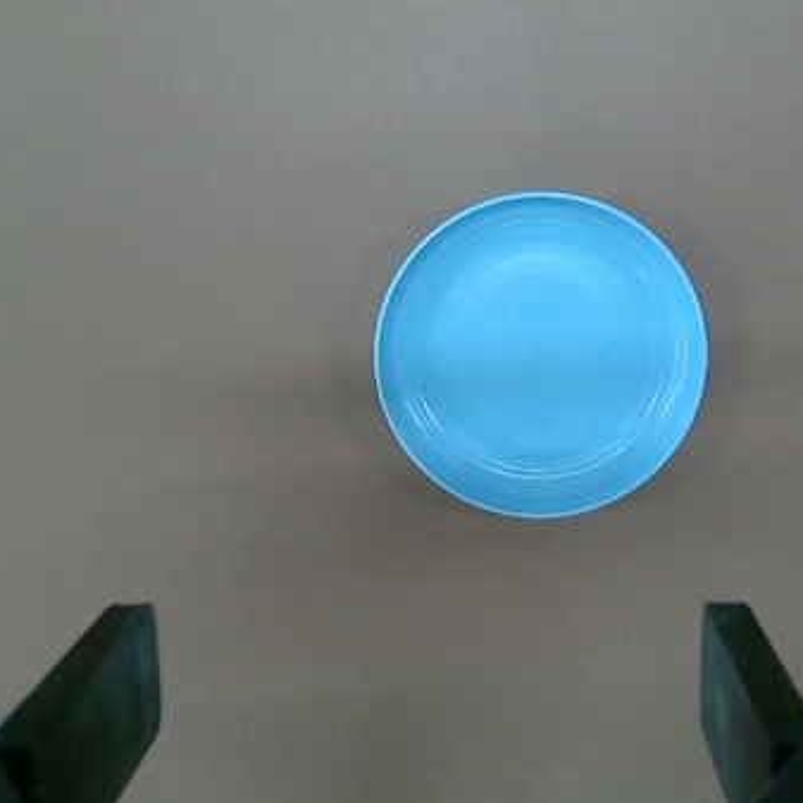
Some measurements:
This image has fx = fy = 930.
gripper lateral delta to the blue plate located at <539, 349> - right by 39 millimeters
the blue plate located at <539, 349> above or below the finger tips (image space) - above
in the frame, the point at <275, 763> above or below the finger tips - below
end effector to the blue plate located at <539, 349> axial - 403 millimeters
